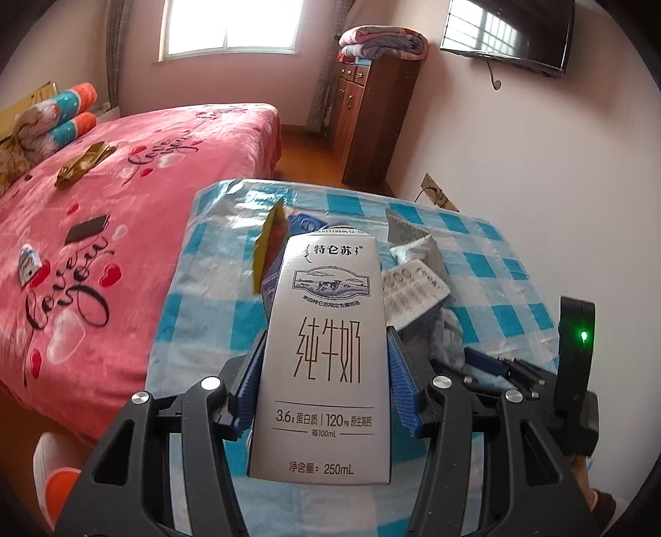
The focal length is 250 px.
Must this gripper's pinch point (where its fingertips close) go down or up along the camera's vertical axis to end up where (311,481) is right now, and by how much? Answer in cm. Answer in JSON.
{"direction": "down", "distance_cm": 4.1}

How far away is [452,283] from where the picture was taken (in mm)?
328

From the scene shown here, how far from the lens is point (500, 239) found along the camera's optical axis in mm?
461

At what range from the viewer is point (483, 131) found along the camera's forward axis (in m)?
0.745

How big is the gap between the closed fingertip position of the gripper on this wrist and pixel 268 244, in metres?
0.100

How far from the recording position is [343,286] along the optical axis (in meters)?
0.122

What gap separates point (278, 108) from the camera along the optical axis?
2.132 m

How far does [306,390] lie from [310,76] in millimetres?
2657

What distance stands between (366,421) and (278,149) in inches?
68.77

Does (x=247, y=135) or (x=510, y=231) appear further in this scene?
(x=247, y=135)

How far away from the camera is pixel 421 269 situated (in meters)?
0.252

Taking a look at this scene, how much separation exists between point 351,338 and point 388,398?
0.031 meters

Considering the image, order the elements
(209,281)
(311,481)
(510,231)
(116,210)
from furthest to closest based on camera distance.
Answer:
(510,231)
(116,210)
(209,281)
(311,481)

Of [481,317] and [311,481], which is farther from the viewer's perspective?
[481,317]

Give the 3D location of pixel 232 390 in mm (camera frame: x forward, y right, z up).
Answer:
(74, -32, -41)

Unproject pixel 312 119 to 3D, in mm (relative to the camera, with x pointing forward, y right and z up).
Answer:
(2199, -139, 1492)

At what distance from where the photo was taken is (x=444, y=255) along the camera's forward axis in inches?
14.51

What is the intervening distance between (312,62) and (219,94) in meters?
0.964

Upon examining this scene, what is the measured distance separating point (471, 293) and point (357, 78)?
1611 mm

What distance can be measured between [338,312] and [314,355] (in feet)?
0.075

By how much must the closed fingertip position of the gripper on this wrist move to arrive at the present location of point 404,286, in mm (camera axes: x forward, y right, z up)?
(94, 71, 19)

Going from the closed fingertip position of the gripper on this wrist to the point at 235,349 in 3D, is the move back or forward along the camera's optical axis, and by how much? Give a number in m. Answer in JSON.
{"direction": "forward", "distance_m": 0.077}

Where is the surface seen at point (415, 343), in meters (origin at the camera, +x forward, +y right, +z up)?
(0.225, 0.085, -0.071)

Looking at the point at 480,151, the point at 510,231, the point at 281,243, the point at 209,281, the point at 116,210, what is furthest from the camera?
the point at 480,151

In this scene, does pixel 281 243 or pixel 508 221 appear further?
pixel 508 221

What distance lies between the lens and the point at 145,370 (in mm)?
248

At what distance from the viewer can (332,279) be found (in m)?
0.125
